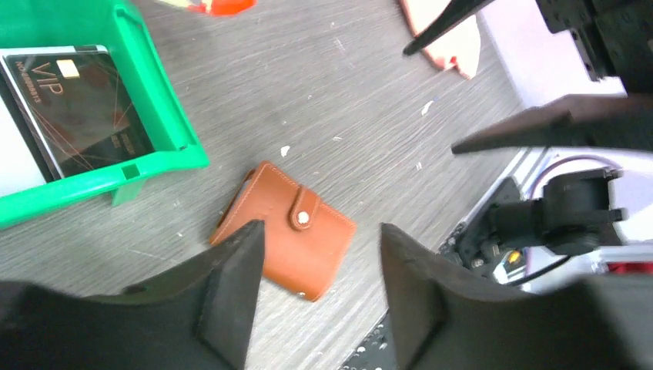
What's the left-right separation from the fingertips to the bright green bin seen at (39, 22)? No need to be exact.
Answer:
0.17m to the left
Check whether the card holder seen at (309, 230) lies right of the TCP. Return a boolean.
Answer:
false
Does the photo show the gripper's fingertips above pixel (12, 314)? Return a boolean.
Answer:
true
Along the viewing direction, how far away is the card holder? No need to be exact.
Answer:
~0.28m
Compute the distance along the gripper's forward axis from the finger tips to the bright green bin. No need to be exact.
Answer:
~0.12m
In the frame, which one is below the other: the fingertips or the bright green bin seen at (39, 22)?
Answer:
the fingertips
